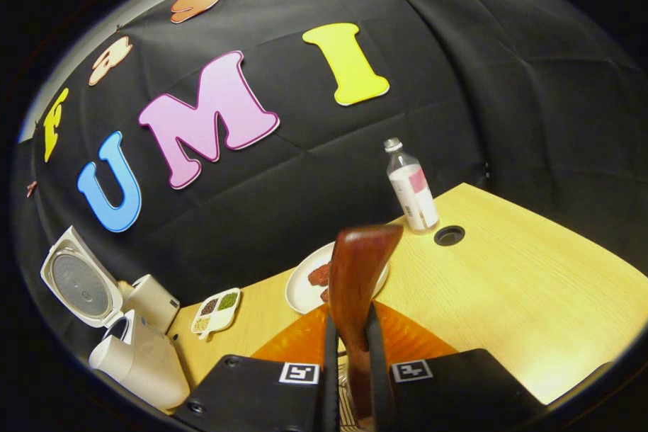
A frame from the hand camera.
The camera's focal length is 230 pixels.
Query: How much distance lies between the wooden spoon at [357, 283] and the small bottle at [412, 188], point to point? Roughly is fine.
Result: 0.29 metres.
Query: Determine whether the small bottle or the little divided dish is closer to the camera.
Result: The small bottle.
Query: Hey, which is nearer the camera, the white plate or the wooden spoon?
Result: The wooden spoon.
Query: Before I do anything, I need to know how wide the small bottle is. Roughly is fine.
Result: 0.06 metres.
